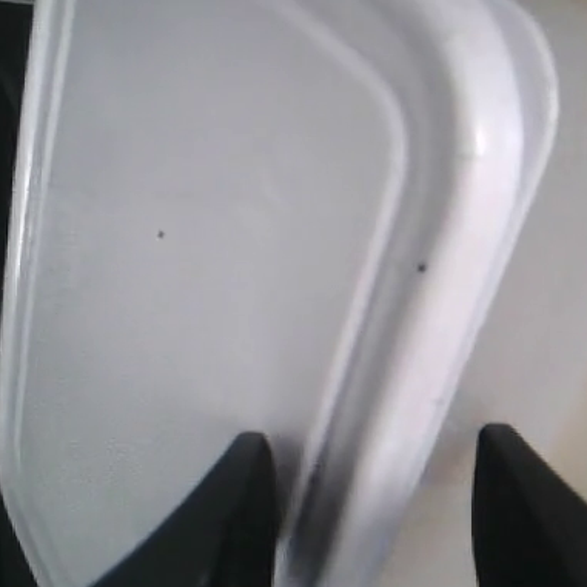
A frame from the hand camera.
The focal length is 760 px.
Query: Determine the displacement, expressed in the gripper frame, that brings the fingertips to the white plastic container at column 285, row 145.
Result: 0.013 m to the left, 0.051 m up and 0.015 m forward.
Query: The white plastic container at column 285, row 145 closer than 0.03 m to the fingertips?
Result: No.
